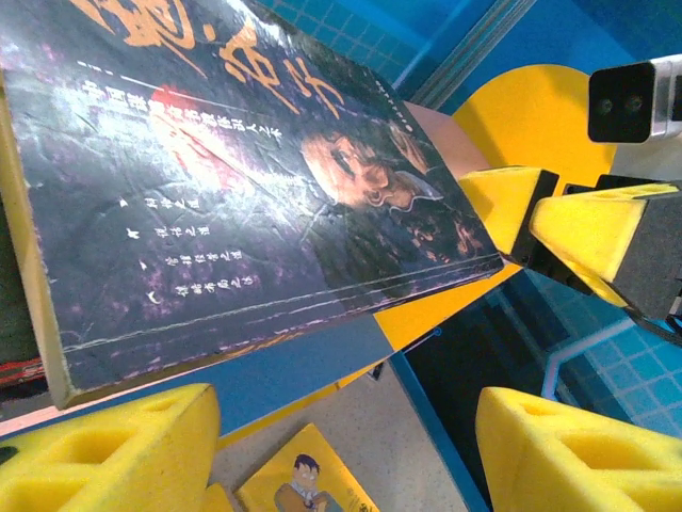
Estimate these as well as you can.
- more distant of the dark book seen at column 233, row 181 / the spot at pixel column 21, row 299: the dark book seen at column 233, row 181
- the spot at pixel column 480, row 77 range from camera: 72.2 cm
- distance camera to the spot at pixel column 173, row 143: 10.9 cm
